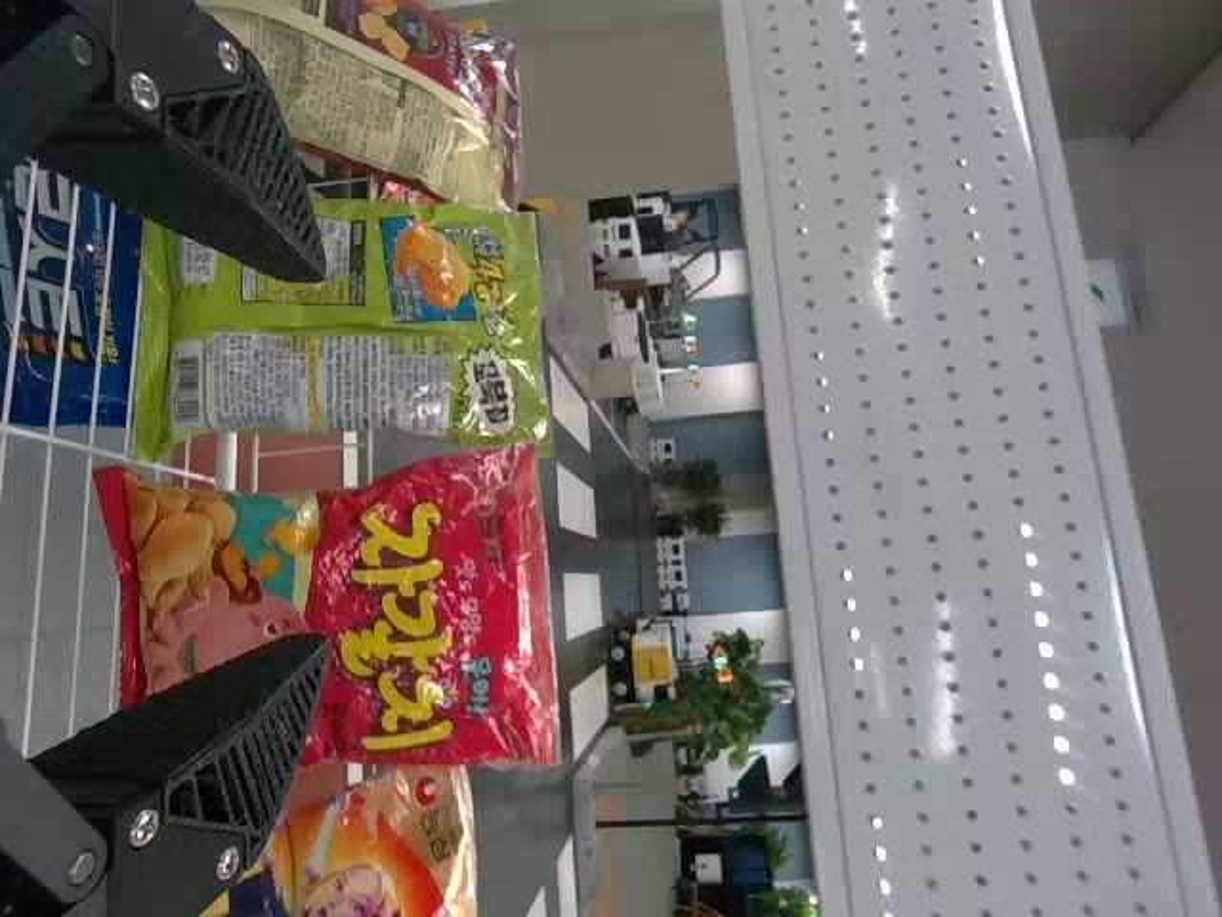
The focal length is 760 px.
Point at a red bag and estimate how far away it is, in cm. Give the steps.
Location: (417, 568)
Opposite edges: (121, 628), (546, 604)
Size in the image = sqrt((546 - 121)^2 + (628 - 604)^2) = 426 px
Actual size ≈ 21.8 cm
Distance from the camera = focal length * actual size / size in the image = 760 * 21.8 / 426 = 38.9 cm
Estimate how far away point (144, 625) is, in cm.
37.4
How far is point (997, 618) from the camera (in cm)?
40.7
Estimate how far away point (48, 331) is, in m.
0.419
